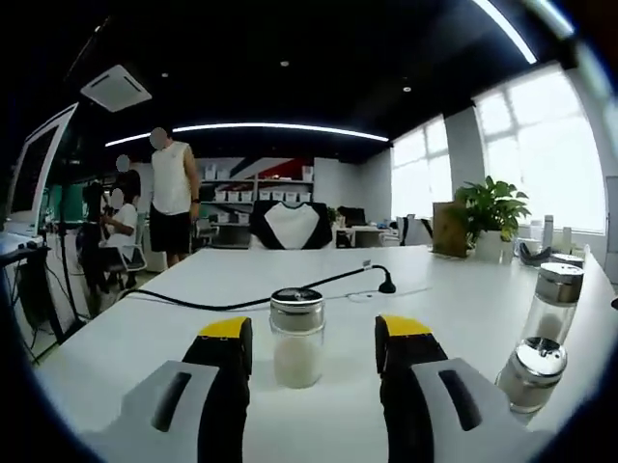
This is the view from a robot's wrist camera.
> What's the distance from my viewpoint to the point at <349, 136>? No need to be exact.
around 4137 millimetres
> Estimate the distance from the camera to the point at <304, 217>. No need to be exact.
around 1184 millimetres
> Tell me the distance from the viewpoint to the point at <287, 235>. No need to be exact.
around 1121 millimetres
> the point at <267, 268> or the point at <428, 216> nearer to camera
the point at <267, 268>
